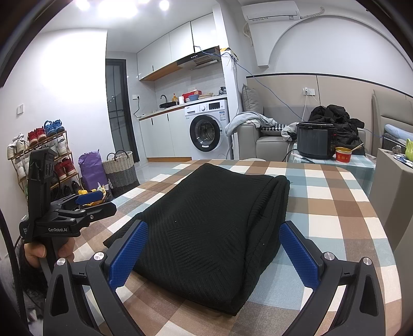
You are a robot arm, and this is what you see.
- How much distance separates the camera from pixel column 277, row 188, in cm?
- Pixel column 277, row 188 sits about 32.3 centimetres away.
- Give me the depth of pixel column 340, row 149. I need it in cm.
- The camera is 75.9 centimetres from pixel column 340, row 149.
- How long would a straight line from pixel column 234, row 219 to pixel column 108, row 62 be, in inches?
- Approximately 138.9 inches.
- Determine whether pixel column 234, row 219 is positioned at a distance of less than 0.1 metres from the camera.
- no
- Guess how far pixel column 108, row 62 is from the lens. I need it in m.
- It's about 1.926 metres away.
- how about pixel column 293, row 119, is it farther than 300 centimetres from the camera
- no
